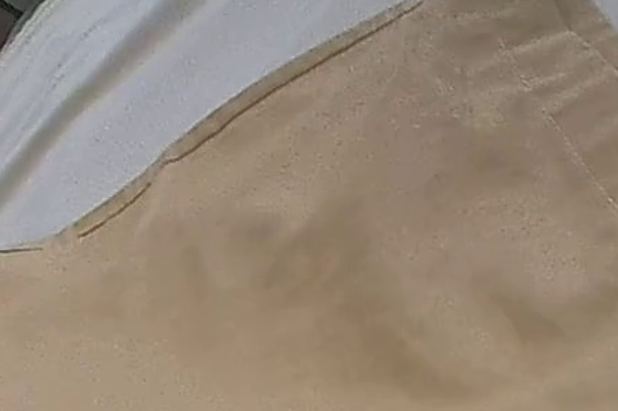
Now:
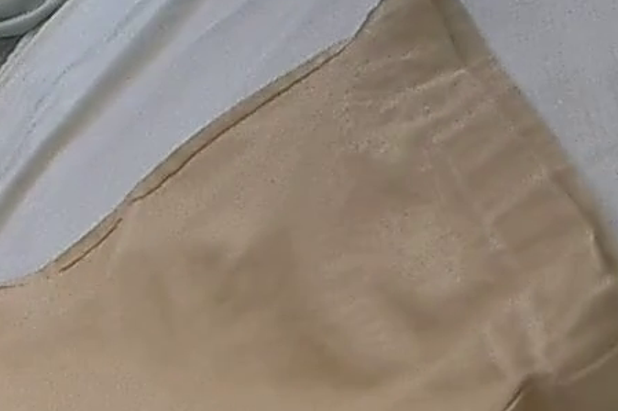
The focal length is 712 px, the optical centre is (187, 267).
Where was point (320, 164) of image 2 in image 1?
[400, 128]
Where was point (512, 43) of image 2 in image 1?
out of view
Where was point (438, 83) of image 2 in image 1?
[541, 45]
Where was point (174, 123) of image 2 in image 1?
[214, 81]
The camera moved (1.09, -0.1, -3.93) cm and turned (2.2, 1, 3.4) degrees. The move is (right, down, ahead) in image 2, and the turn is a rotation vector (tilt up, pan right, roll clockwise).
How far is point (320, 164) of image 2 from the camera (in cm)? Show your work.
In image 1: (400, 128)
Lens distortion: too large to triangulate
Depth by eye ~ 25.0 cm
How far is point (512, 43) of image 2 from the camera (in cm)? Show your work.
In image 1: out of view, so can't triangulate
Depth by eye ~ 22.6 cm
